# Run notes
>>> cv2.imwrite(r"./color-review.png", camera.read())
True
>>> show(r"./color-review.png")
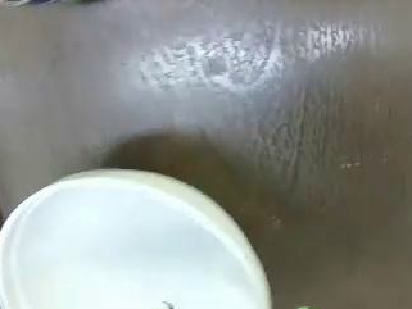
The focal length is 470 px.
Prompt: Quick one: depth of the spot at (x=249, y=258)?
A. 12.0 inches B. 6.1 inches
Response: B

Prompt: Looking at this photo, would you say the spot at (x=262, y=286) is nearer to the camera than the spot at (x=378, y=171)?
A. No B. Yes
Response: B

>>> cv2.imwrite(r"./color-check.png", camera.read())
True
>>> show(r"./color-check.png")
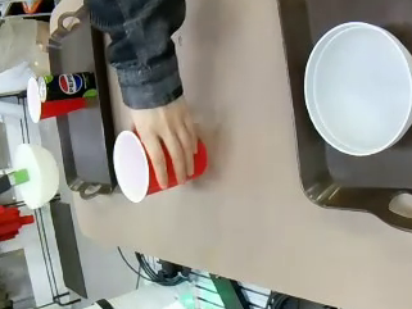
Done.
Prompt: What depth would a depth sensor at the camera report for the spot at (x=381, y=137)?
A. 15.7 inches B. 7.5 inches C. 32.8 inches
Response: A

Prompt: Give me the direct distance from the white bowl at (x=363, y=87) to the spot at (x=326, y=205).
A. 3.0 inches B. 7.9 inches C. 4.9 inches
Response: C

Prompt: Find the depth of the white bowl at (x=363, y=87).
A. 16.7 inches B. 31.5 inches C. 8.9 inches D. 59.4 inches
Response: A

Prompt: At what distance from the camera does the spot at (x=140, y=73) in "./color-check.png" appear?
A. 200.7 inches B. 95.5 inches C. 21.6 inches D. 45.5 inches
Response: C

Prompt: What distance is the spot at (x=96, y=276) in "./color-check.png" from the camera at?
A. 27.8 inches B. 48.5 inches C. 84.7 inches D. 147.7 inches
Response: D

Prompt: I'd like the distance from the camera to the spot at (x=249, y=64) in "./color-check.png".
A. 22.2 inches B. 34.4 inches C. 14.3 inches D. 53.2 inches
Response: A

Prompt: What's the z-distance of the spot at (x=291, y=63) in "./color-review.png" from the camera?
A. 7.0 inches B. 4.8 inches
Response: A

